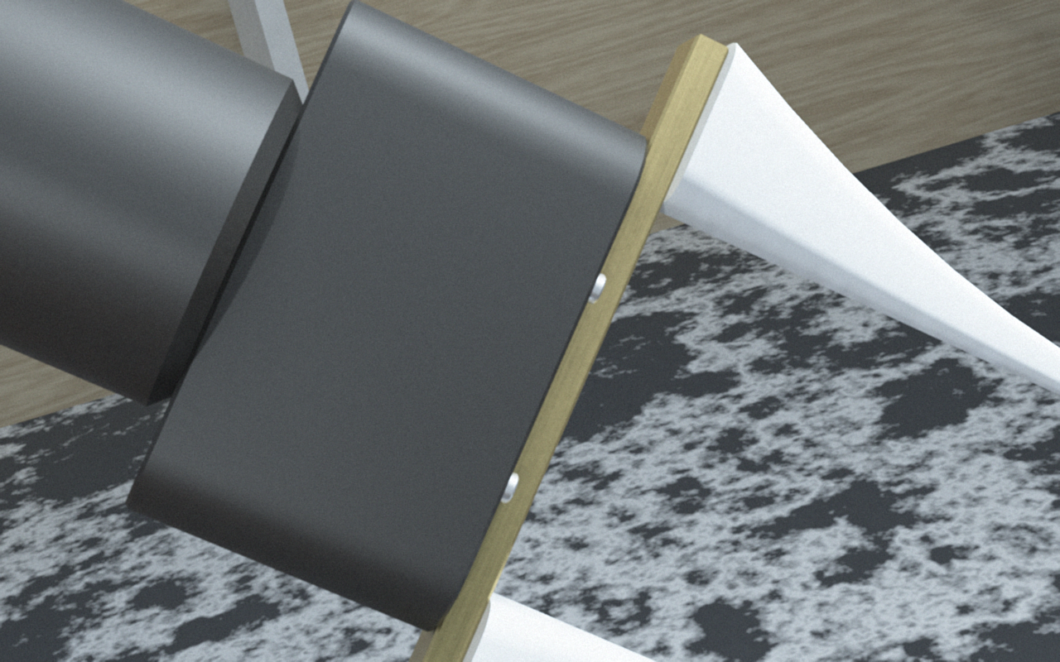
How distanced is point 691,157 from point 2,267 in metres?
0.105

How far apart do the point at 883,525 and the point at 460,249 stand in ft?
6.268

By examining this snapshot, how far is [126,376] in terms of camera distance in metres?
0.245

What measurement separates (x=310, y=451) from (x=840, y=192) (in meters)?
0.094

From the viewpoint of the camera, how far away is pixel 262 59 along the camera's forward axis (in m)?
2.748

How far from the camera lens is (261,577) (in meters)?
2.384

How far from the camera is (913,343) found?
2.618 metres

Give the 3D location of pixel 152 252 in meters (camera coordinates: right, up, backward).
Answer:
(-0.053, 0.011, -0.233)

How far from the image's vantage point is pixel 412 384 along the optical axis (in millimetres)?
254

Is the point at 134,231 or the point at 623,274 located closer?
the point at 134,231

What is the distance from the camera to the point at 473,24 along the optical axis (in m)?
3.307

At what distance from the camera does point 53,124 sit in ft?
0.756

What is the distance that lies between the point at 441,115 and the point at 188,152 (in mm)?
40

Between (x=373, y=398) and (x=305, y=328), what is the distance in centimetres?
1.5

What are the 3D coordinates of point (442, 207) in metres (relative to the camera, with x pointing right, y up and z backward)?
(-0.013, 0.019, -0.255)

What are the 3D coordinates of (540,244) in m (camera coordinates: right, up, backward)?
(0.002, 0.013, -0.257)

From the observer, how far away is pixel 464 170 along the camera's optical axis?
255 mm

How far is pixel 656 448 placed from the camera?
8.133 ft

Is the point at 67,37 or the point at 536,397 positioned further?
the point at 536,397

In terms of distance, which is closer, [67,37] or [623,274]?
[67,37]

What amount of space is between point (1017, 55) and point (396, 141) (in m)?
3.542
